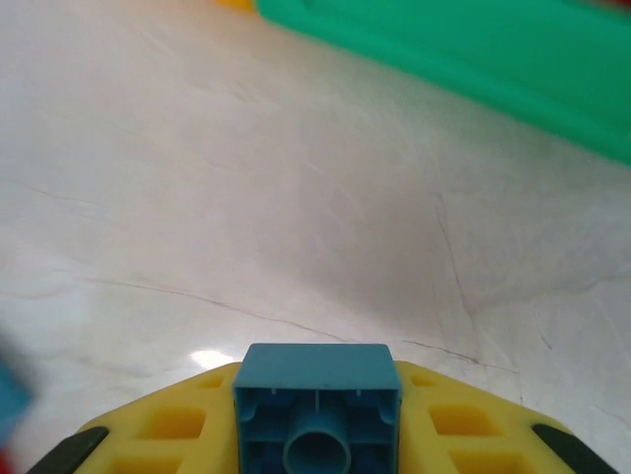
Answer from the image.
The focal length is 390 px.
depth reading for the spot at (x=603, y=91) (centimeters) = 8.7
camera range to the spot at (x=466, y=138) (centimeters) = 13.0
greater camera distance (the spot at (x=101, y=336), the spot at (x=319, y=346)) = spot at (x=101, y=336)
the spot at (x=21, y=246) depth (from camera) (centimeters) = 17.5
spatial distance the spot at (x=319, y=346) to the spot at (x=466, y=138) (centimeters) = 9.2
